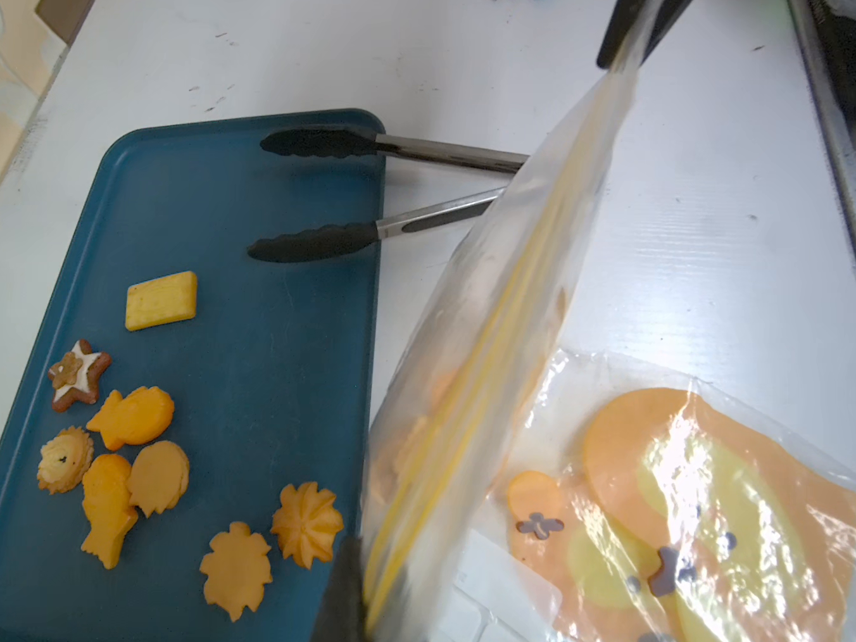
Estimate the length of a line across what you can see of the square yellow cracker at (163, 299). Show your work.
Physical size: about 5.7 cm
Edges: (126, 308), (196, 293)
Size in the image = sqrt((196 - 126)^2 + (308 - 293)^2) = 72 px
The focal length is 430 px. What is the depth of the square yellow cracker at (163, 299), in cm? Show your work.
Depth = focal length * physical size / size in the image = 430 * 5.7 / 72 = 34.0 cm
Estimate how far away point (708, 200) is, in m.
0.282
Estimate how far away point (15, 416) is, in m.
0.312
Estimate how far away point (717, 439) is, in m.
0.228
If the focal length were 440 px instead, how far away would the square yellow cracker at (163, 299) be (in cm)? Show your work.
Depth = focal length * physical size / size in the image = 440 * 5.7 / 72 = 34.8 cm
